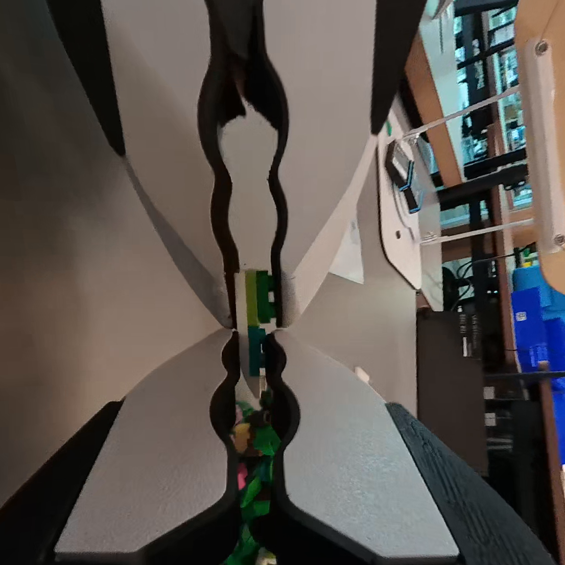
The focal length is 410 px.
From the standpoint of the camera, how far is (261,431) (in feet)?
0.62

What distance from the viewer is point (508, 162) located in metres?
2.00

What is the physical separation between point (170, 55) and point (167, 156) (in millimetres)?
23

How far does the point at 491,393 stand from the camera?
1833 mm

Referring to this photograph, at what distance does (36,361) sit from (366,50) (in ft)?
0.43

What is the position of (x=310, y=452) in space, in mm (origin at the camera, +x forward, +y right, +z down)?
(77, 5, 35)

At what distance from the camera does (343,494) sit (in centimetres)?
6.8

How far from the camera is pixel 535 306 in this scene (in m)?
1.81

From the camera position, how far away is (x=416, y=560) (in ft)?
0.19

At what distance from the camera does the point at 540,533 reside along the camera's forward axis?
1372 millimetres

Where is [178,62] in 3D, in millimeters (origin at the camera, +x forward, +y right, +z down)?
(113, -27, -52)

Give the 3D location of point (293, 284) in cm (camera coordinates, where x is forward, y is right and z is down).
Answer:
(11.9, 0.2, 0.3)

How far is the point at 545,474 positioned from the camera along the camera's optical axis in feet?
4.80

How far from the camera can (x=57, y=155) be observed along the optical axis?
0.527 feet
